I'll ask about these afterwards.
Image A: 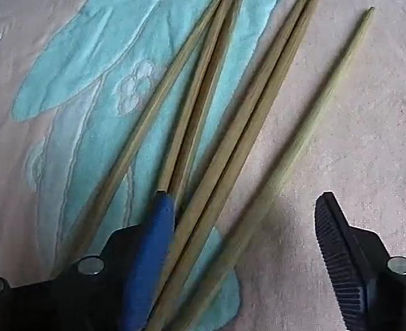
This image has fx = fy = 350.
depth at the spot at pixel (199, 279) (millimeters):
148
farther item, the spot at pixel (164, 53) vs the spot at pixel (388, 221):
spot at pixel (164, 53)
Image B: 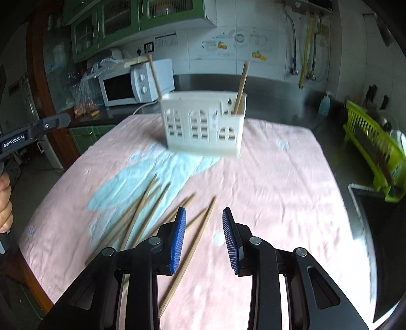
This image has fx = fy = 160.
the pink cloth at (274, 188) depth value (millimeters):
298
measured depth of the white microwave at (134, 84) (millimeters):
721
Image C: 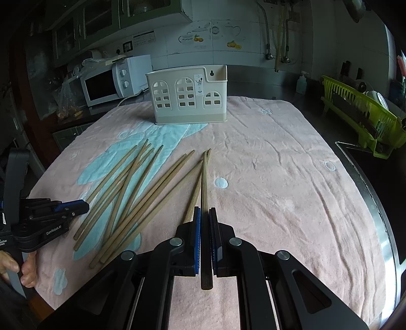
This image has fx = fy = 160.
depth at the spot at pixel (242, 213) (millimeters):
190
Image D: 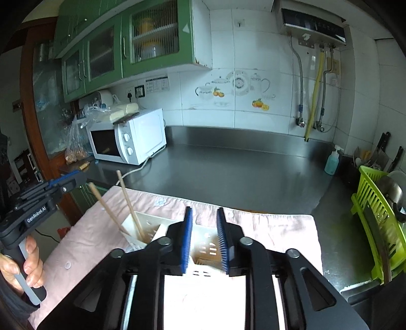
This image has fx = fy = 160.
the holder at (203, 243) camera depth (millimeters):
270
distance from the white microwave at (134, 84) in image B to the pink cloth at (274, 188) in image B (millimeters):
862
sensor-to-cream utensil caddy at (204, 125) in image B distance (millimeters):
332
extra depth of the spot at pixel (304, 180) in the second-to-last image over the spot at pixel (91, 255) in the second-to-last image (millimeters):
72
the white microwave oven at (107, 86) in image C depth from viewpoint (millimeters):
729
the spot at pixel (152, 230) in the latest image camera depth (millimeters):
305
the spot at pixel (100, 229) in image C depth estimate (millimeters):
178
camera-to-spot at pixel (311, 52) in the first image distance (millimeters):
176
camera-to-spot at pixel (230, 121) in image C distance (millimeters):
382
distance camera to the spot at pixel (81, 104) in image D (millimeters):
910
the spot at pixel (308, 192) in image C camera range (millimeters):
201
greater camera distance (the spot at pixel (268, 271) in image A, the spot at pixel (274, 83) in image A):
spot at pixel (274, 83) in image A
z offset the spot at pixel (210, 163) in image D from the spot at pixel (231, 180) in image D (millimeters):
137
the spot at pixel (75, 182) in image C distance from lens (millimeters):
251
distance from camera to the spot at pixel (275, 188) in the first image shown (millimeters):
152
